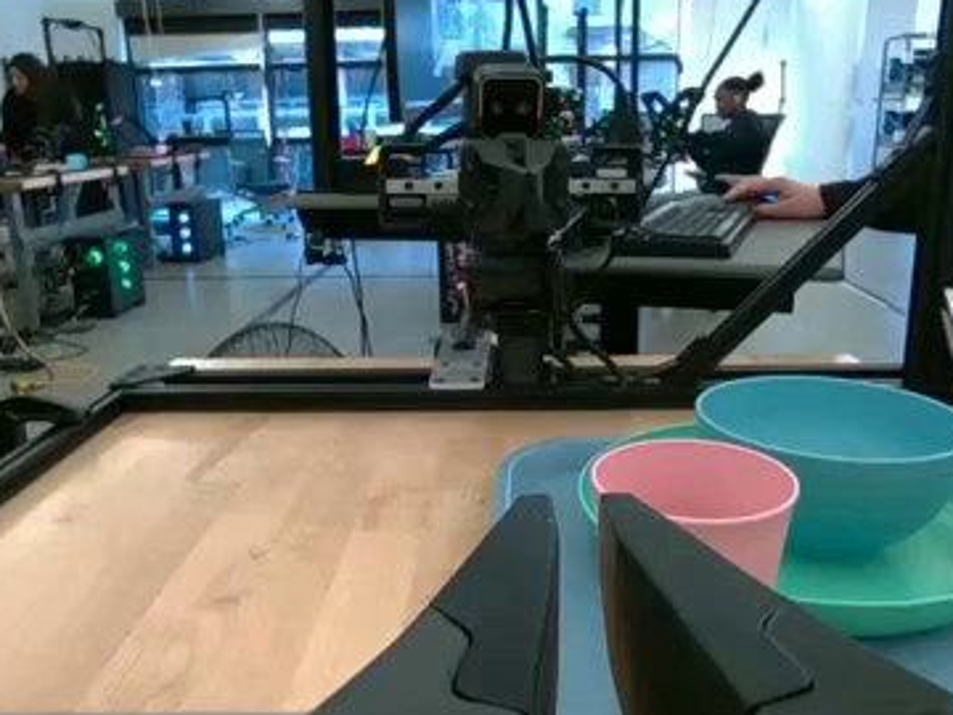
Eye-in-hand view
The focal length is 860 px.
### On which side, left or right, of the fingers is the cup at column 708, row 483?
Right

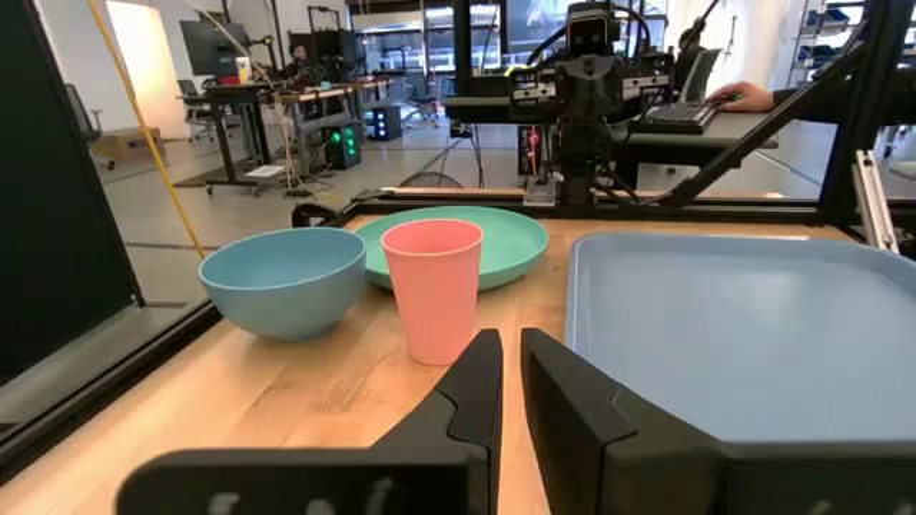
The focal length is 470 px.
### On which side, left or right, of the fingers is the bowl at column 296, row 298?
Left

